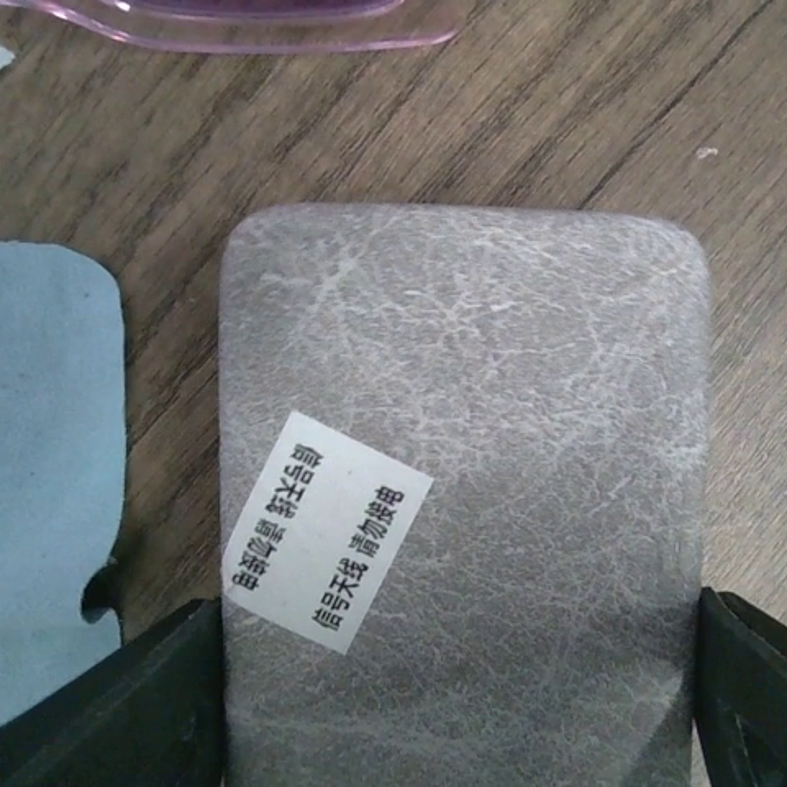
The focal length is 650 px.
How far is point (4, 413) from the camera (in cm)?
11.3
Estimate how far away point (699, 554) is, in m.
0.09
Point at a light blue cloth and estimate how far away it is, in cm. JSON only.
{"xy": [23, 315], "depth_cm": 11.2}
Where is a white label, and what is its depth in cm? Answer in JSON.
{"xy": [330, 509], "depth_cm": 8.2}
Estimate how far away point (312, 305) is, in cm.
8.1
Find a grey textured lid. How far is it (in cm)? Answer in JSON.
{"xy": [515, 353], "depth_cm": 8.2}
